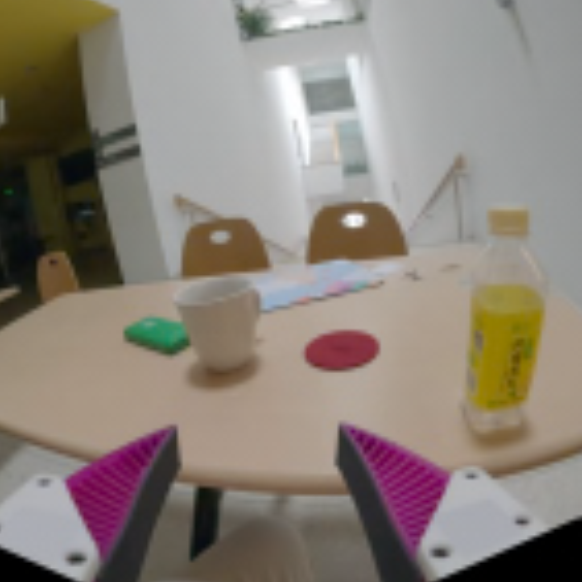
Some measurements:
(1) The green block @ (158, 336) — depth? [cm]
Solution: 49.9 cm
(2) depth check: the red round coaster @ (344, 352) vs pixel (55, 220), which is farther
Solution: pixel (55, 220)
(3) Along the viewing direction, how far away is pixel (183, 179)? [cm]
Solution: 415.6 cm
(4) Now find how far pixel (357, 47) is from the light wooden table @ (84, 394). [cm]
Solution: 744.7 cm
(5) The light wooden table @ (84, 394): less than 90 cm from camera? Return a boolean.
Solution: true
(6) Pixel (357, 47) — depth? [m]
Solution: 5.784 m
